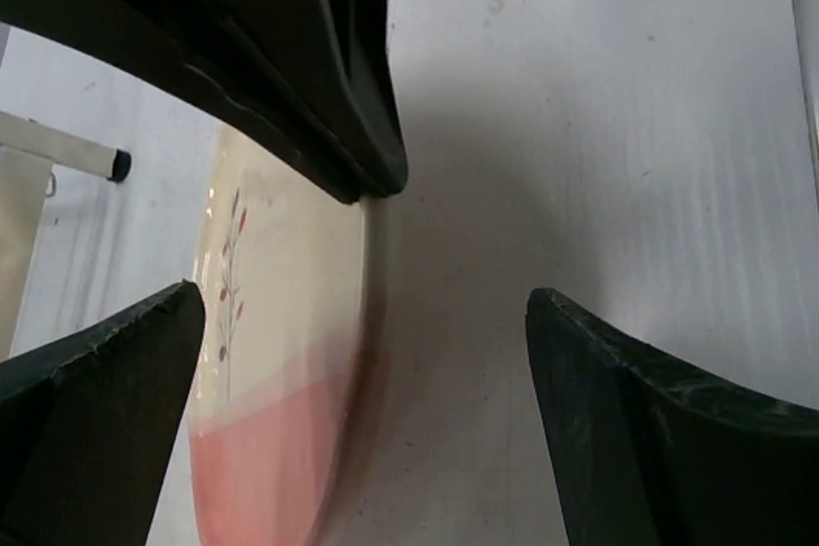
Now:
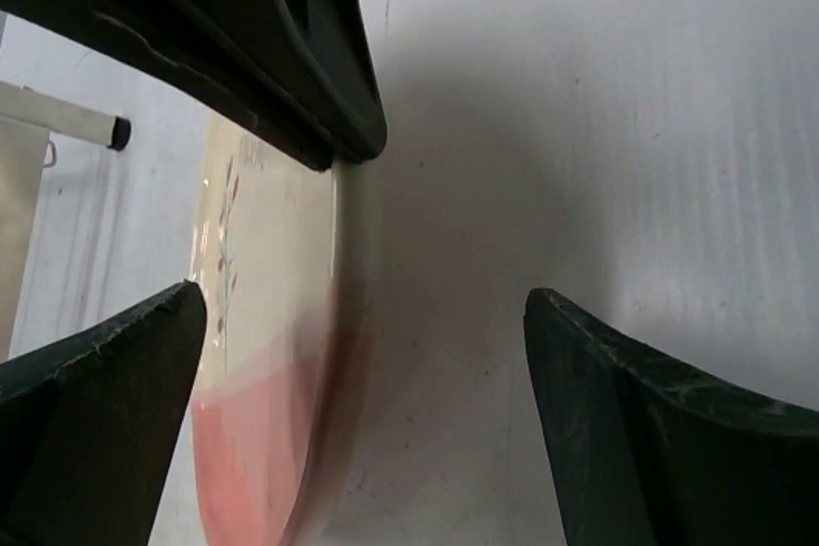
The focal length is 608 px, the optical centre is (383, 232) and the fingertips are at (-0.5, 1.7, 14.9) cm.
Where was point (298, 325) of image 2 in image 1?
[313, 350]
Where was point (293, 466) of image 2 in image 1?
[310, 481]
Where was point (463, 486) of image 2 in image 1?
[462, 510]
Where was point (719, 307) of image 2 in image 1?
[705, 334]
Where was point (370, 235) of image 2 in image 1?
[389, 259]
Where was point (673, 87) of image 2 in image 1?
[658, 129]
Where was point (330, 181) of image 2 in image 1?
[358, 213]
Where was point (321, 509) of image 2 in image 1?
[337, 526]
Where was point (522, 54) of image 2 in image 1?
[518, 96]
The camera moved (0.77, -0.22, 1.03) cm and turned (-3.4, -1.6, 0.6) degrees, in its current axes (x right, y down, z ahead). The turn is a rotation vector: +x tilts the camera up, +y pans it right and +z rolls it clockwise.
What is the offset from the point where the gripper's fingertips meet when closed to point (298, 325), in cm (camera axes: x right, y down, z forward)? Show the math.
Same point in image 1: (313, 350)
Lens distortion: small
With the camera's turn undone = (313, 350) rotated by (3.4, 1.6, -0.6) degrees = (332, 313)
Disparity in x = 332 − 298 = 34 px
Pixels from centre = 332 − 383 = -51 px
Depth = (focal length × move right − pixels from centre × move ahead) ÷ disparity = (608 × 0.77 − (-51) × 1.03) ÷ 34 = (468.16 − (-52.53)) ÷ 34 = 520.69 ÷ 34 = 15.3 cm
Right of the camera = (x − centre x) × depth ÷ focal length = (298 − 383) × 15.3 ÷ 608 = -2.1 cm
Down from the camera = (y − centre y) × depth ÷ focal length = (325 − 232) × 15.3 ÷ 608 = 2.3 cm
Offset = (right, down, depth) − fingertips = (-2.1, 2.3, 15.3) − (-0.5, 1.7, 14.9) = (-1.6, 0.6, 0.4) cm
Is that point where the fingertips would close? yes
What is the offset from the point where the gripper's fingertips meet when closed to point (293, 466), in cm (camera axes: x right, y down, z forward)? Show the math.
Same point in image 1: (310, 481)
Lens distortion: small
With the camera's turn undone = (310, 481) rotated by (3.4, 1.6, -0.6) degrees = (331, 440)
Disparity in x = 331 − 293 = 38 px
Pixels from centre = 331 − 383 = -52 px
Depth = (focal length × move right − pixels from centre × move ahead) ÷ disparity = (608 × 0.77 − (-52) × 1.03) ÷ 38 = (468.16 − (-53.56)) ÷ 38 = 521.72 ÷ 38 = 13.7 cm
Right of the camera = (x − centre x) × depth ÷ focal length = (293 − 383) × 13.7 ÷ 608 = -2.0 cm
Down from the camera = (y − centre y) × depth ÷ focal length = (466 − 232) × 13.7 ÷ 608 = 5.3 cm
Offset = (right, down, depth) − fingertips = (-2.0, 5.3, 13.7) − (-0.5, 1.7, 14.9) = (-1.5, 3.6, -1.2) cm
Is that point where the fingertips would close? maybe
